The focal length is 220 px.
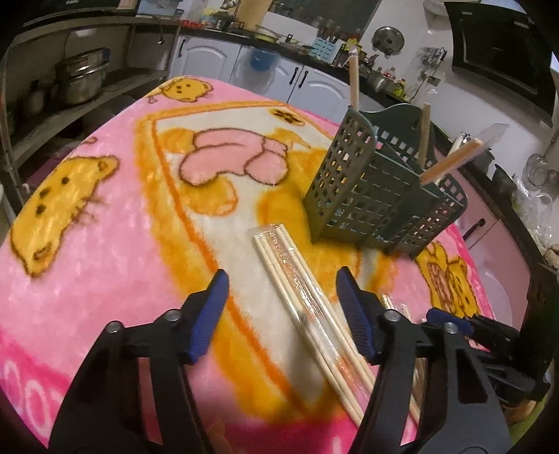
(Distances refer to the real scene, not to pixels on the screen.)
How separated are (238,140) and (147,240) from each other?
20.8cm

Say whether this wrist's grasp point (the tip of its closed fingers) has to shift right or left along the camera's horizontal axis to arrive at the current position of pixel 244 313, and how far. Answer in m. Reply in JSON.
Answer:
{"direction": "left", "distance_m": 0.024}

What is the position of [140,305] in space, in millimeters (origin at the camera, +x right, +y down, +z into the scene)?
(-91, 54, 111)

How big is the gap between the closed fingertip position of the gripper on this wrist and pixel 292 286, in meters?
0.04

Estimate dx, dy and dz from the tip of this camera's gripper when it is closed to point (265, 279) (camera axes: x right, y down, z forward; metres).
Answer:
(-0.011, 0.009, 0.032)

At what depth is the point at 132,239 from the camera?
0.456 feet

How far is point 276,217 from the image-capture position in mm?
214

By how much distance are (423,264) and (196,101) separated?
495 millimetres

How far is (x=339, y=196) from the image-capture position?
0.585ft

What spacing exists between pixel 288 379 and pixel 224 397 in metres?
0.04

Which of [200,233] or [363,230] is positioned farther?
[363,230]

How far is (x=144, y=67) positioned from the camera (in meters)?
0.94

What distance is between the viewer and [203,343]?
73 mm

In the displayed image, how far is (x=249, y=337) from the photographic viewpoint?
0.417 feet

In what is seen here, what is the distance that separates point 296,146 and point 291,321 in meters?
0.29

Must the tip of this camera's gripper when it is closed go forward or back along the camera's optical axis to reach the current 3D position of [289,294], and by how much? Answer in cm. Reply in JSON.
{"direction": "forward", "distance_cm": 2.8}

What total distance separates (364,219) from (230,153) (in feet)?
0.59

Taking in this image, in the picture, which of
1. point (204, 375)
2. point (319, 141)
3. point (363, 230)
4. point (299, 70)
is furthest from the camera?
point (299, 70)

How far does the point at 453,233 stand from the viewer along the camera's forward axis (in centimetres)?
41.5

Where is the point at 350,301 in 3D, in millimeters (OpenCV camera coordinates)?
(33, 36, 90)

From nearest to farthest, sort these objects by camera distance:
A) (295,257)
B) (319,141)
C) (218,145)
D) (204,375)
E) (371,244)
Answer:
1. (204,375)
2. (295,257)
3. (371,244)
4. (218,145)
5. (319,141)

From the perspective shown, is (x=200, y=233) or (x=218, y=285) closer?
(x=218, y=285)

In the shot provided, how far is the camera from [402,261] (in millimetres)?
246

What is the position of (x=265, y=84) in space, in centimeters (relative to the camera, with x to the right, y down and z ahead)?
(-8.6, -87.2, 115.9)

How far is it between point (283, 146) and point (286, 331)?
0.28 metres

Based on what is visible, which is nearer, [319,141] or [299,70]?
[319,141]

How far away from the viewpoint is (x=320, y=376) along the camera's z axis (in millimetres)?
121
